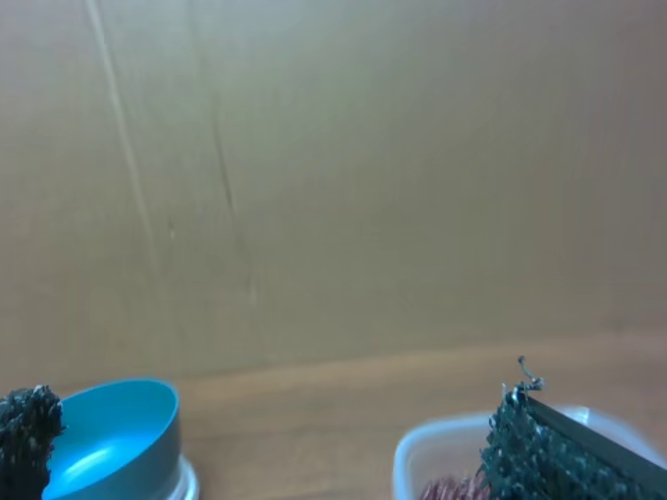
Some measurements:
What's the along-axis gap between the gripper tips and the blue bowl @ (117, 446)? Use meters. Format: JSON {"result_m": 0.260}
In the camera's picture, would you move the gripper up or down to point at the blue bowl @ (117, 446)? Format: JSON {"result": "down"}
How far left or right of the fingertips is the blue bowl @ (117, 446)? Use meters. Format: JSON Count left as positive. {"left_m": 0.166}
